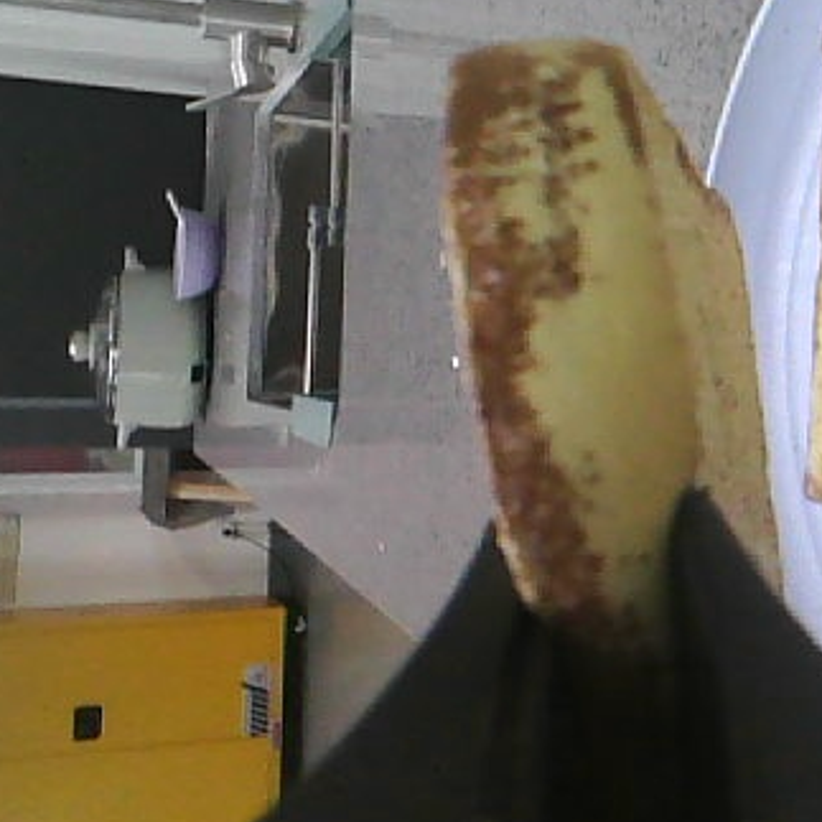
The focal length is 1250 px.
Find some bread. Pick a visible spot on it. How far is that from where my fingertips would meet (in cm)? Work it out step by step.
Where the fingertips would meet: at (617, 604), depth ≈ 11.7 cm
Bread: at (589, 240), depth ≈ 10.3 cm
Ahead = object depth − fingertip depth = 10.3 − 11.7 = -1.4 cm
Right of the fingertips ≈ -0.3 cm
Down from the fingertips ≈ -3.4 cm
Distance = √(ahead² + right² + down²) = √((-1.4)² + (-0.3)² + (-3.4)²) = 3.7 cm
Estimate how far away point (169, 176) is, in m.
2.061
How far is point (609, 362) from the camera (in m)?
0.100
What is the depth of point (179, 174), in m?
2.066
